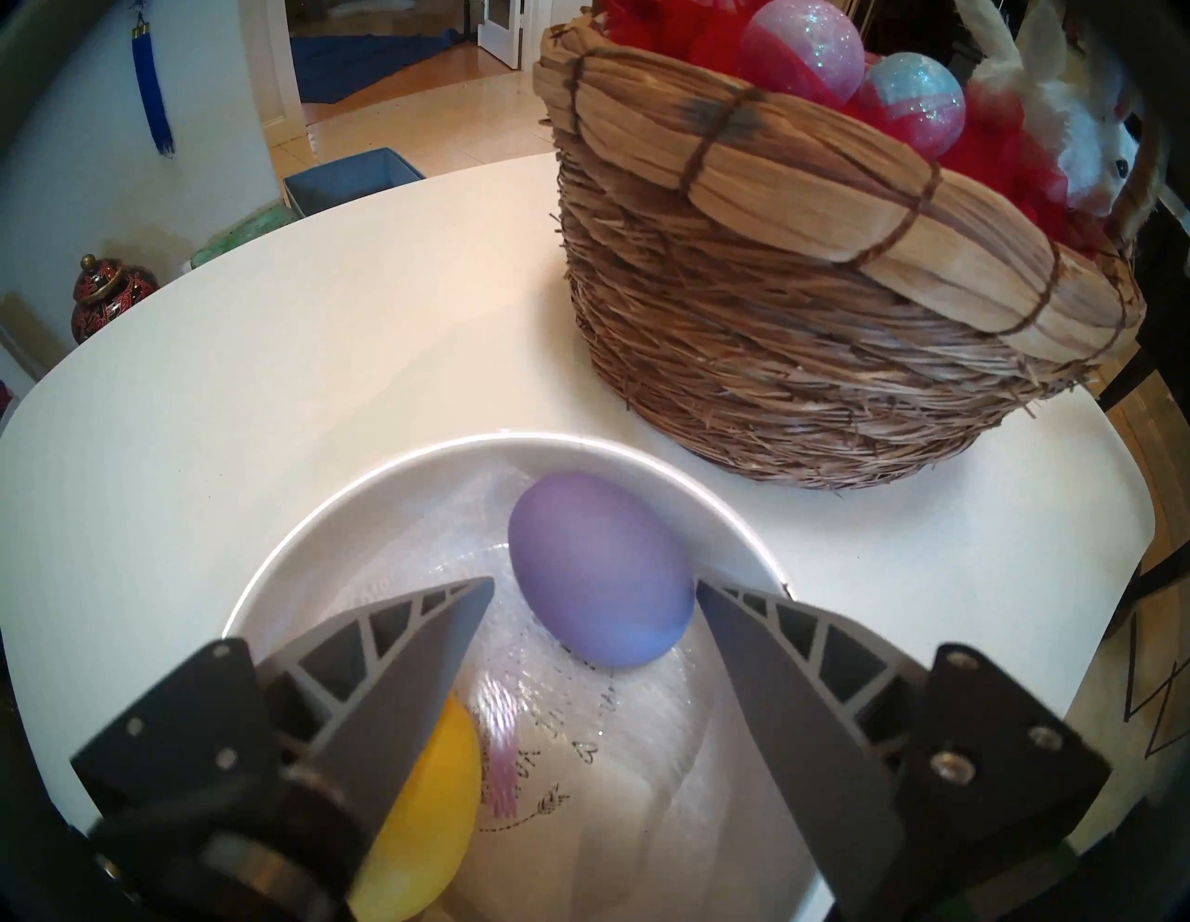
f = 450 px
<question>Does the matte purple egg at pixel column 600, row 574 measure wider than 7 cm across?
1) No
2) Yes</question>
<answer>1)</answer>
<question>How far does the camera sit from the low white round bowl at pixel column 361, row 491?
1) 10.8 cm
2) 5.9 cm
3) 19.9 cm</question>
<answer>1)</answer>
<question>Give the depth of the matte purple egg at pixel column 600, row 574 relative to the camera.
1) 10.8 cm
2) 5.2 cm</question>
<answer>1)</answer>
